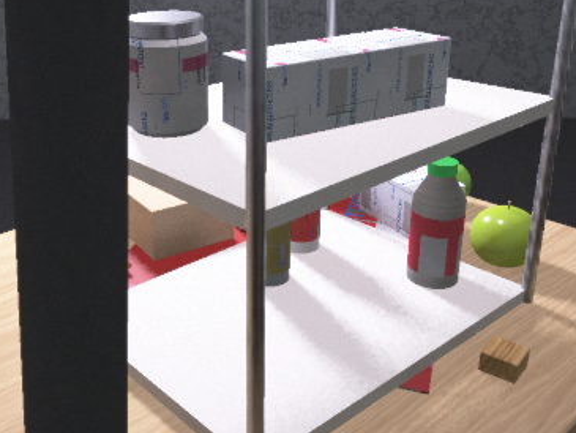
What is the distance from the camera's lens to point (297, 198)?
493mm

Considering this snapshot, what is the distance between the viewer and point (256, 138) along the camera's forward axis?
438 millimetres

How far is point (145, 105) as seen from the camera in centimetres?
59.1

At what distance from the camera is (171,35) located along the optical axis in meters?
0.568

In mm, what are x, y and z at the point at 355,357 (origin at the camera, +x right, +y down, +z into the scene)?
(60, 130, 690)

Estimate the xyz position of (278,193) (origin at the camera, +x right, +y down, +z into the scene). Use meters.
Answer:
(-0.007, -0.016, 0.499)

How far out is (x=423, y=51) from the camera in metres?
0.663

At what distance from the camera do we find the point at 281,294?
0.785 meters

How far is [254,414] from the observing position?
1.727 feet

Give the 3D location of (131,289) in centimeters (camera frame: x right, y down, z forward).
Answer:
(-17.4, 8.2, 77.9)

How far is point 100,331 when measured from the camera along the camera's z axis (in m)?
0.307

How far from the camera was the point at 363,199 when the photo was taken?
1023 mm
